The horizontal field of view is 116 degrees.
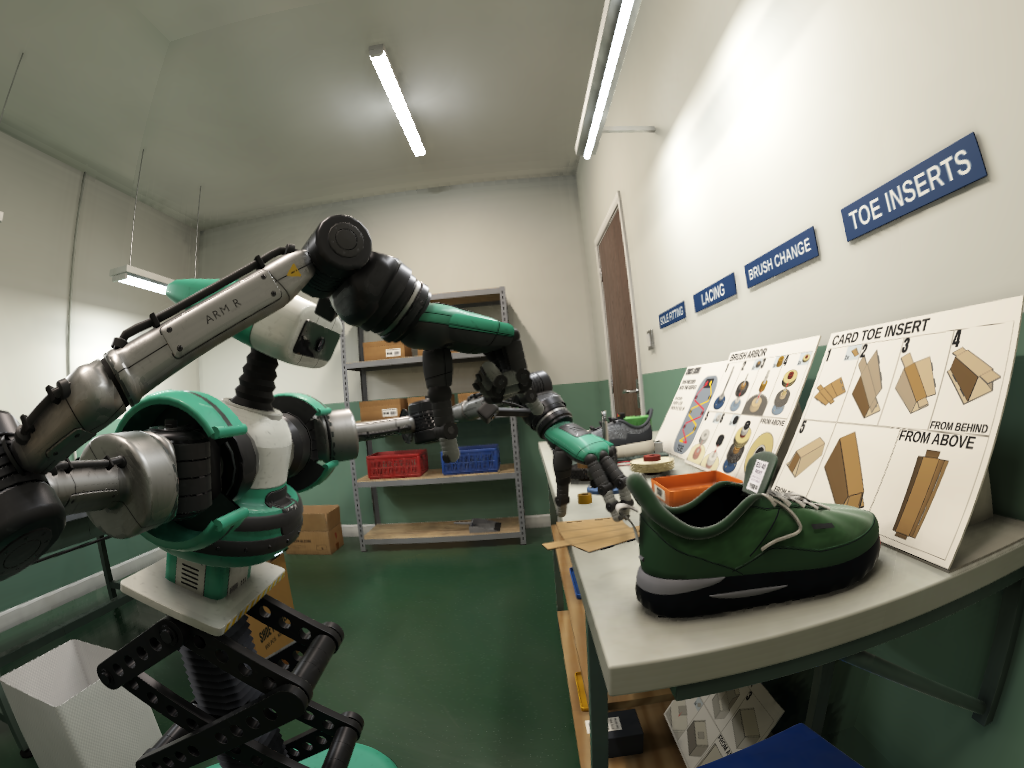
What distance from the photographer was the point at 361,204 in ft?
12.900

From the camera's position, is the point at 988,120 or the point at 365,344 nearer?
the point at 988,120

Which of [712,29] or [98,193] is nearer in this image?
[712,29]

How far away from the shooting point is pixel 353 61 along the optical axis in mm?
2125

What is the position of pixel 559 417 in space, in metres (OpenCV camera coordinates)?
(0.071, 0.050, 0.748)

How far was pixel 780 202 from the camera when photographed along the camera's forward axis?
935mm

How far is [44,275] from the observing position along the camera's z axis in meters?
2.129

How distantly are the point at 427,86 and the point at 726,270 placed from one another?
2.082 m

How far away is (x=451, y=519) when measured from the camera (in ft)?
12.700

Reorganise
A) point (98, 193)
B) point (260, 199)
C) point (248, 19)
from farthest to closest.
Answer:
point (260, 199)
point (98, 193)
point (248, 19)

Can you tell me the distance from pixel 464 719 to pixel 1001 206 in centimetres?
183.0

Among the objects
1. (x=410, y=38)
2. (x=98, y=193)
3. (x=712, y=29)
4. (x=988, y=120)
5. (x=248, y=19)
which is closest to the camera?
(x=988, y=120)

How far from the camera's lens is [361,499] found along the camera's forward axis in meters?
3.889

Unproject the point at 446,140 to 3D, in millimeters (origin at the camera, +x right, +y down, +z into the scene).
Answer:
(-444, -1649, 3141)

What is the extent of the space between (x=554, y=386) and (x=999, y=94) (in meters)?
3.578

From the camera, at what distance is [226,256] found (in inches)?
155.64

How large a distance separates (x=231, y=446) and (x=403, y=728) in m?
1.299

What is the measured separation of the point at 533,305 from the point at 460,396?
0.946 metres

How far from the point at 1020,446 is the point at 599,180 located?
2.885 metres

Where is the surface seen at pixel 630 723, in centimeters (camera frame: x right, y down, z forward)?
(30.8, 88.3, 108.8)

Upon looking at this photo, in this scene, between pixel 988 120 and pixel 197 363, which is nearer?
pixel 988 120

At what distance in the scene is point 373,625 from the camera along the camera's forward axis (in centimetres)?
218.6

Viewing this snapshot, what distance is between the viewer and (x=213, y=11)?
1.498 metres
